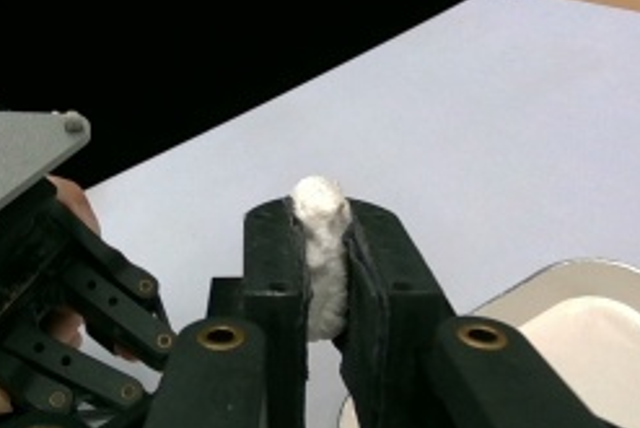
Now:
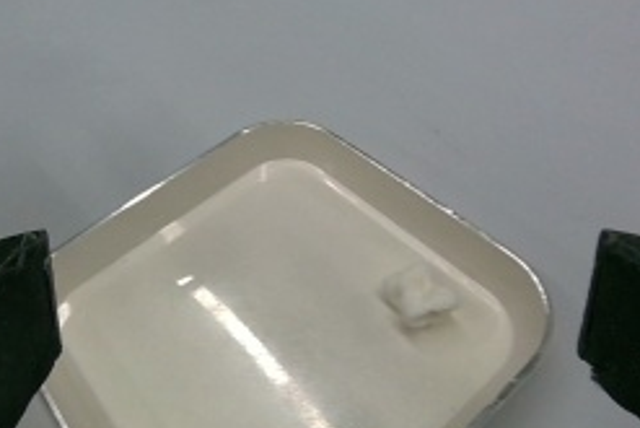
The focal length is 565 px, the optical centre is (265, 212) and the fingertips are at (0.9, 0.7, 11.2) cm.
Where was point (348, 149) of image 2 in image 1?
out of view
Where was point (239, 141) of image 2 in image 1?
[547, 276]
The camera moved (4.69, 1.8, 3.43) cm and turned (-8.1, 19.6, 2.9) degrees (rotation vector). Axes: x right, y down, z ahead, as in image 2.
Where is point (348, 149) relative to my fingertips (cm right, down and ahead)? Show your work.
Match in image 1: out of view, so can't triangulate
Estimated depth ≈ 23.8 cm
Right of the camera = (x - centre x) × depth / focal length = (348 - 265) × 23.8 / 565 = 3.5 cm
Down from the camera = (y - centre y) × depth / focal length = (149 - 212) × 23.8 / 565 = -2.7 cm
From the fingertips = (right, down, depth) - fingertips = (3.5, -2.7, 23.8) - (0.9, 0.7, 11.2) = (2.6, -3.4, 12.6) cm
Would closing now pinch that exact spot? no
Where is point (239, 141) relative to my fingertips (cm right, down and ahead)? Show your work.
Match in image 1: (547, 276)
Lens distortion: small
Without the rotation = (547, 276) rotated by (8.1, -19.6, -2.9) degrees = (333, 185)
Disparity in x = 333 - 239 = 94 px
Pixels from centre = 333 - 265 = 68 px
Depth = (focal length × move right - pixels from centre × move ahead) / disparity = (565 × 4.69 - 68 × 3.43) / 94 = (2649.85 - 233.24) / 94 = 2416.61 / 94 = 25.7 cm
Right of the camera = (x - centre x) × depth / focal length = (239 - 265) × 25.7 / 565 = -1.2 cm
Down from the camera = (y - centre y) × depth / focal length = (141 - 212) × 25.7 / 565 = -3.2 cm
From the fingertips = (right, down, depth) - fingertips = (-1.2, -3.2, 25.7) - (0.9, 0.7, 11.2) = (-2.1, -3.9, 14.5) cm
Would closing now pinch that exact spot? no
